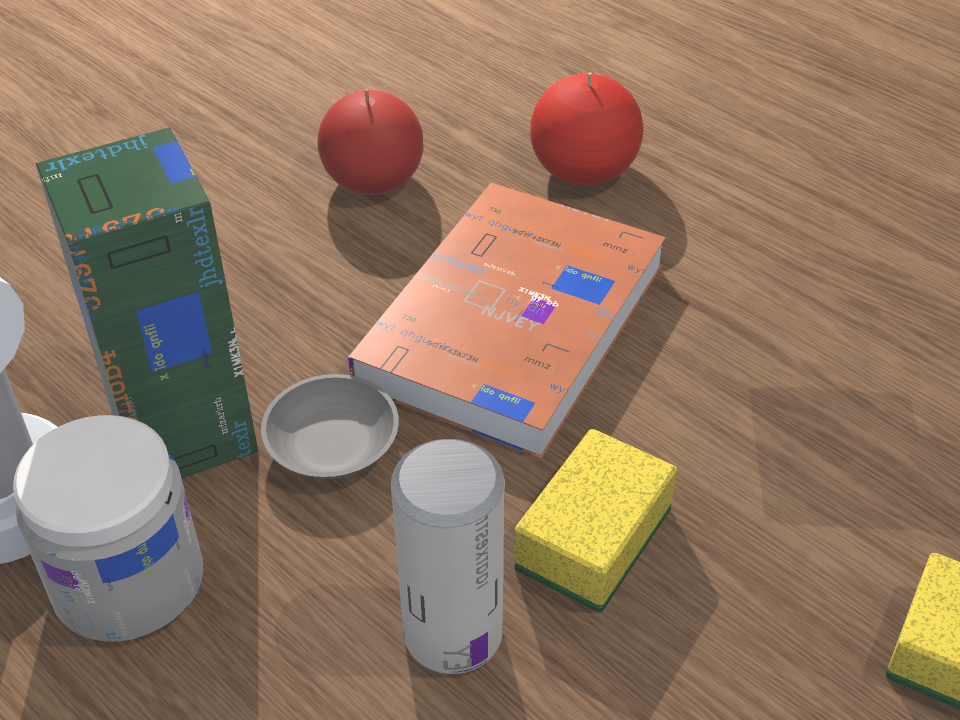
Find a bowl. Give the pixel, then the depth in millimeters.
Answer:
(329, 426), 809 millimeters

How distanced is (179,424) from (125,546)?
11.7 cm

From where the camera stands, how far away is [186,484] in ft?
2.569

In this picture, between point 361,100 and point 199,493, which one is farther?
point 361,100

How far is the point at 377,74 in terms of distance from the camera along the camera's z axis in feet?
3.561

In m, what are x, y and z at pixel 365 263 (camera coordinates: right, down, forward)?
(-0.080, -0.067, 0.921)

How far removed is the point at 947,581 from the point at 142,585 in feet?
1.370

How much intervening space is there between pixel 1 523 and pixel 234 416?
0.140 meters

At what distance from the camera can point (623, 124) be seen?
3.057 ft

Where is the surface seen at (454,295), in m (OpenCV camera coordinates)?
(-0.017, -0.042, 0.858)

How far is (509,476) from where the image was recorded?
786mm

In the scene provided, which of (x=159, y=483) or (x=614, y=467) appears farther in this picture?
(x=614, y=467)

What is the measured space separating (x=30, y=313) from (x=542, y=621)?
41.6cm

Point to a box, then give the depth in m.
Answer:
(153, 294), 0.685 m

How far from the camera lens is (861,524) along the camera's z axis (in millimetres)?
759

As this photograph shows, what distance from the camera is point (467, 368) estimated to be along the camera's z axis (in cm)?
81.1

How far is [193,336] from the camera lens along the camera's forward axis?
71.6cm

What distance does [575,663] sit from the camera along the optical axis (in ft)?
2.285
